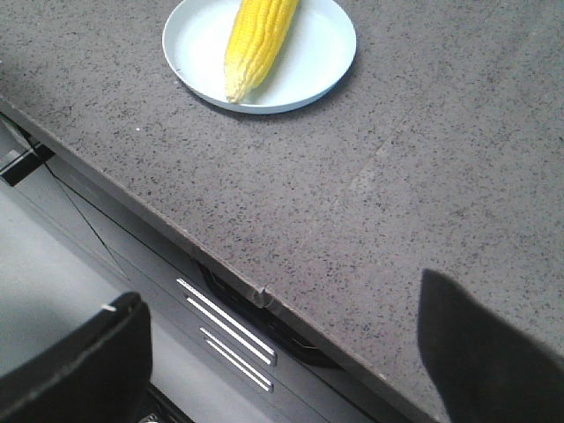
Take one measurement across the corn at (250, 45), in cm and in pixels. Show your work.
Physical span ≈ 4.5 cm
Opposite edges: (229, 37), (277, 56)
Apparent span = √((277 − 229)² + (56 − 37)²) = 52 px
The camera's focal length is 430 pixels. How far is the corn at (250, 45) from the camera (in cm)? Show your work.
Distance from the camera = focal length × physical span / apparent span = 430 × 4.5 / 52 = 37.2 cm
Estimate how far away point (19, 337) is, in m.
1.011
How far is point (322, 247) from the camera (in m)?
0.327
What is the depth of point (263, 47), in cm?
37.9
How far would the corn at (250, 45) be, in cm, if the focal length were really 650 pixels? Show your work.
Distance from the camera = focal length × physical span / apparent span = 650 × 4.5 / 52 = 56.2 cm
